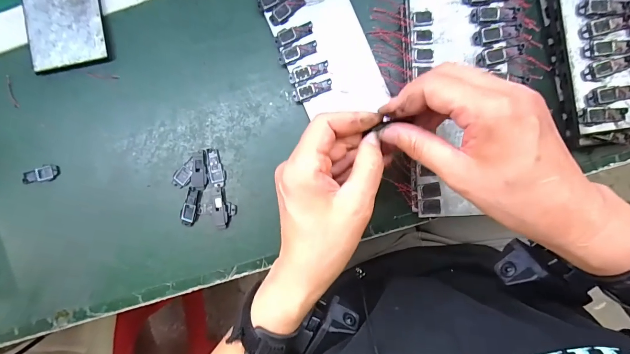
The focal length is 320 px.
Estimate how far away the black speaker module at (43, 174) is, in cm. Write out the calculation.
Edge pixels: (23, 176), (60, 171)
Actual size: about 4.0 cm
Size in pixels = sqrt((60 - 23)^2 + (176 - 171)^2) = 37 px
Distance from the camera = focal length * actual size / size in pixels = 320 * 4.0 / 37 = 34.6 cm
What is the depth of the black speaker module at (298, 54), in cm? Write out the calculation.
Edge pixels: (279, 60), (317, 44)
Actual size: about 4.0 cm
Size in pixels = sqrt((317 - 279)^2 + (60 - 44)^2) = 41 px
Distance from the camera = focal length * actual size / size in pixels = 320 * 4.0 / 41 = 31.2 cm
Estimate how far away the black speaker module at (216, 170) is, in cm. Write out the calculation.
Edge pixels: (213, 148), (218, 186)
Actual size: about 3.9 cm
Size in pixels = sqrt((218 - 213)^2 + (186 - 148)^2) = 38 px
Distance from the camera = focal length * actual size / size in pixels = 320 * 3.9 / 38 = 32.8 cm
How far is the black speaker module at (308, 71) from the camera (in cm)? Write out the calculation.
Edge pixels: (289, 78), (328, 65)
Actual size: about 4.0 cm
Size in pixels = sqrt((328 - 289)^2 + (78 - 65)^2) = 41 px
Distance from the camera = focal length * actual size / size in pixels = 320 * 4.0 / 41 = 31.2 cm
